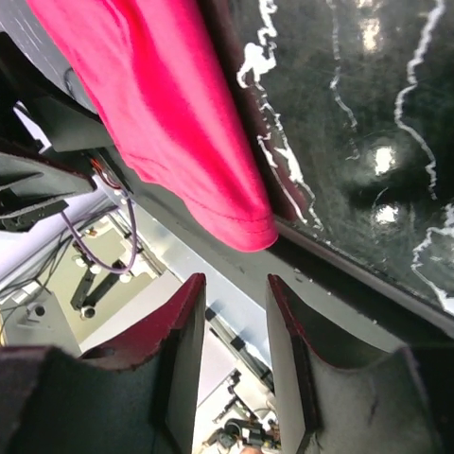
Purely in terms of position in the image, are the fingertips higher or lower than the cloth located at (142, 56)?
lower

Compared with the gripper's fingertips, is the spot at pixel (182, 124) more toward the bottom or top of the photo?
top

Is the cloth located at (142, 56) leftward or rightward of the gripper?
left

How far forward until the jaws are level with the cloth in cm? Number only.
5.8

